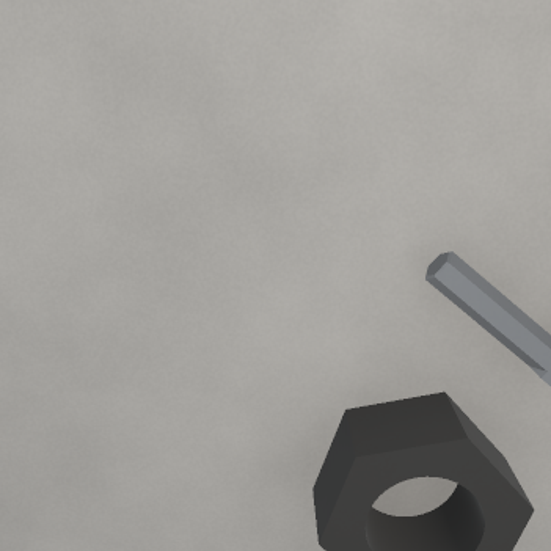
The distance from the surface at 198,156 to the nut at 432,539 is 9.9 cm.
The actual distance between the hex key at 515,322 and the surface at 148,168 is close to 8.1 cm.
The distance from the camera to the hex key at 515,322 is 15.7 cm.
